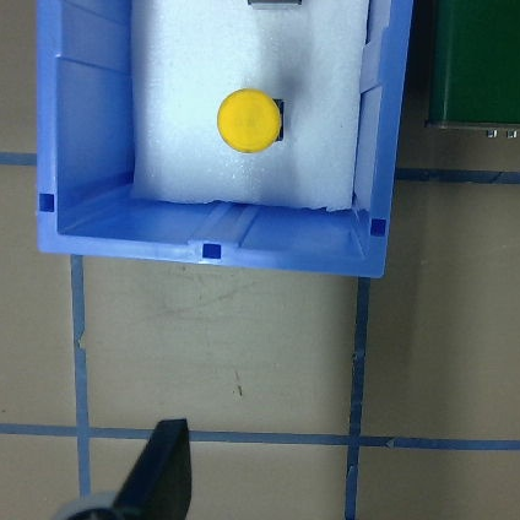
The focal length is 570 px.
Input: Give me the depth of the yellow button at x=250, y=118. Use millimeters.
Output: 340
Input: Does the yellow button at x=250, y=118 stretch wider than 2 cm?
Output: Yep.
